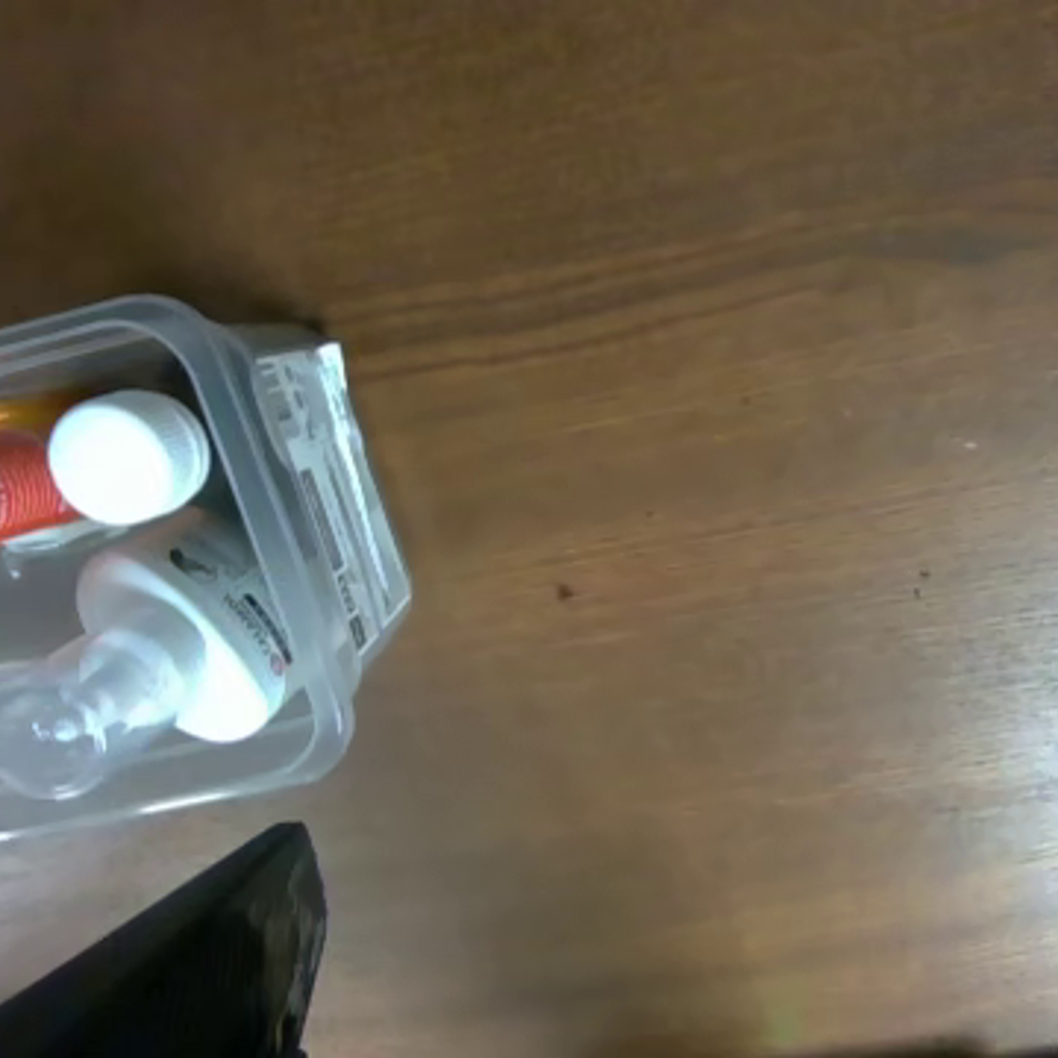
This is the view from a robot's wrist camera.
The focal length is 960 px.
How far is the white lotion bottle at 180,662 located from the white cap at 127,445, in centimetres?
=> 5.8
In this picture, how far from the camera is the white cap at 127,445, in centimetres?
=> 21.9
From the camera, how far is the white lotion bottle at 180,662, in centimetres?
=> 24.1
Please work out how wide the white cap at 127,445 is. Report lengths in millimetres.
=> 35
